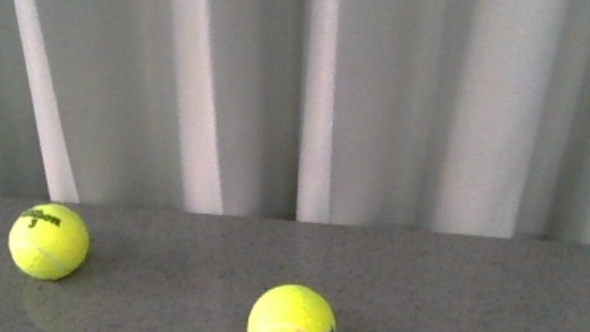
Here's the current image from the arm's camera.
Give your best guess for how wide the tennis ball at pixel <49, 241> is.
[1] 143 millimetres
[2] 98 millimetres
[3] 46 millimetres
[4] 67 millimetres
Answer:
4
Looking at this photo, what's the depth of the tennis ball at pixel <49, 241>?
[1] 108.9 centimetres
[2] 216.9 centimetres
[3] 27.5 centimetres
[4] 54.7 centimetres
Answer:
4
